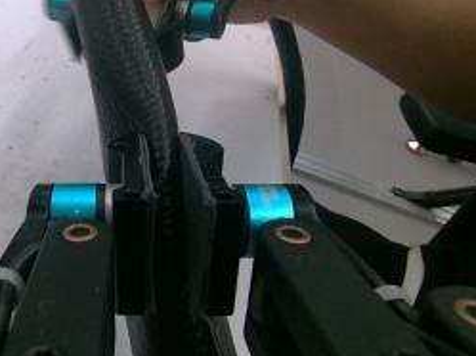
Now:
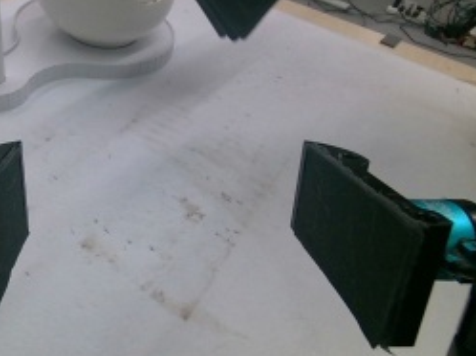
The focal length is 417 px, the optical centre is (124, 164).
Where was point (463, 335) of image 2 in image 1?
on the gripper
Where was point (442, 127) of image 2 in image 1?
[240, 84]
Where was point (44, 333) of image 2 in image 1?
out of view
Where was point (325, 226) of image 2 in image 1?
on the gripper
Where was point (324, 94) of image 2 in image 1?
hidden
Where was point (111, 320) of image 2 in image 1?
out of view
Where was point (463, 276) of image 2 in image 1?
on the gripper
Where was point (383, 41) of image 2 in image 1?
out of view
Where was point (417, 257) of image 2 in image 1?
on the gripper
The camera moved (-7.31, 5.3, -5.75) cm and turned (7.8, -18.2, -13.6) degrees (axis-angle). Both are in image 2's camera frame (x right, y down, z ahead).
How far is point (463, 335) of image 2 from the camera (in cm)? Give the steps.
Same point in image 1: it moves with the camera, so can't triangulate
Depth ≈ 7.0 cm
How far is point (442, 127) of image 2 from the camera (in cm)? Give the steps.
Same point in image 1: (240, 84)
Lens distortion: small
Corrected for the turn = (240, 84) rotated by (-7.8, 18.2, 13.6) degrees = (411, 185)
Shift in y = 185 - 127 = 58 px
Pixels from centre = 185 - 164 = 21 px
Depth = (focal length · move down - pixels from centre · move ahead) / shift = (417 · 5.3 - 21 · (-5.75)) / 58 = (2210.1 - (-120.75)) / 58 = 2330.85 / 58 = 40.2 cm
